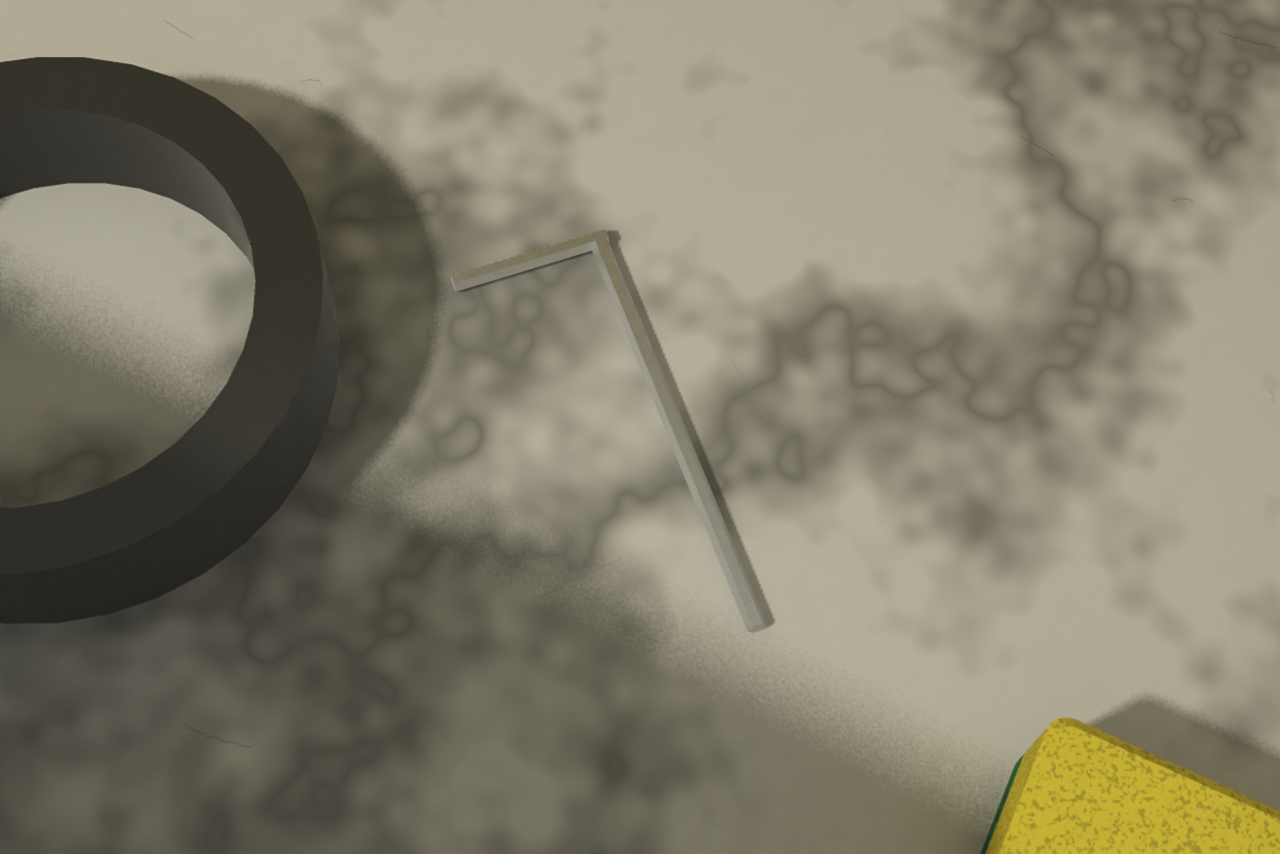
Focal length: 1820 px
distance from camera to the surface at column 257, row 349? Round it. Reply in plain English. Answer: The distance from the camera to the surface at column 257, row 349 is 0.30 meters.
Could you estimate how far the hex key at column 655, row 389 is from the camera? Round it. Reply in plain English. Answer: Looking through the camera, the hex key at column 655, row 389 is about 0.32 meters away.
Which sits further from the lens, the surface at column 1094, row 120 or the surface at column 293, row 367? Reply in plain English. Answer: In this photo, of the surface at column 293, row 367 and the surface at column 1094, row 120, the more distant one is the surface at column 1094, row 120.
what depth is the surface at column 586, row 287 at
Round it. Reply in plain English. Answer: The picture puts the surface at column 586, row 287 at a depth of 0.34 meters.
